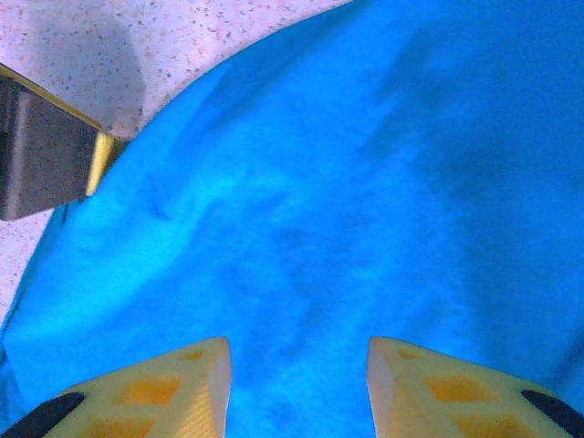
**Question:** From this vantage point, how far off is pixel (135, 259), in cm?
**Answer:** about 21.6 cm

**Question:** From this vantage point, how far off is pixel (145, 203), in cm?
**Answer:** about 20.1 cm

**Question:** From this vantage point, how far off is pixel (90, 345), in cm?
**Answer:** about 23.9 cm

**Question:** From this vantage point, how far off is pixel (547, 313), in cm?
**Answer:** about 14.9 cm

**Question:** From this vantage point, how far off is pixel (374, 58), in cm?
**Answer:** about 16.6 cm

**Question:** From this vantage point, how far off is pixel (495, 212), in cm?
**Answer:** about 15.4 cm

